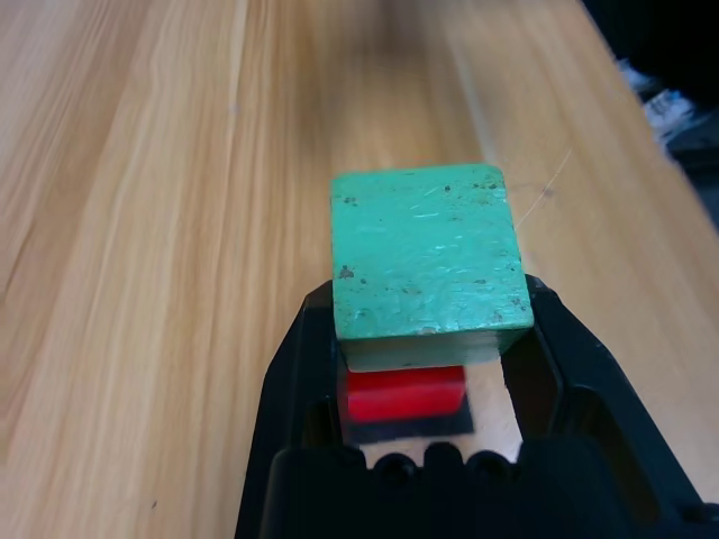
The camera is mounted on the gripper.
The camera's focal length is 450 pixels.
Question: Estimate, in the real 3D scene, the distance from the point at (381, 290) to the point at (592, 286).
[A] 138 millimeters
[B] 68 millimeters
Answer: [A] 138 millimeters

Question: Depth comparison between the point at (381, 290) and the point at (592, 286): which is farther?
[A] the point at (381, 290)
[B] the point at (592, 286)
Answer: [B] the point at (592, 286)

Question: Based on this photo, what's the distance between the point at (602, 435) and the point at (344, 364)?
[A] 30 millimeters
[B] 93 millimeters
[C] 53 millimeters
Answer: [C] 53 millimeters

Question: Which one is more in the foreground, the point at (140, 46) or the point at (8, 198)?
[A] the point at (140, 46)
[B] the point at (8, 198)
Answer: [B] the point at (8, 198)

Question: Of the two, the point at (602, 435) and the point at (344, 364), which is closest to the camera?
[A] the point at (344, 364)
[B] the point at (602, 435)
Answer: [B] the point at (602, 435)

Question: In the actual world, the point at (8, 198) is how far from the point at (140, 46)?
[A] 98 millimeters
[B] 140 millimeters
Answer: [B] 140 millimeters

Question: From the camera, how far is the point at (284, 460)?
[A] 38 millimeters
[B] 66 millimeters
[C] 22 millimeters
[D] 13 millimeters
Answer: [B] 66 millimeters

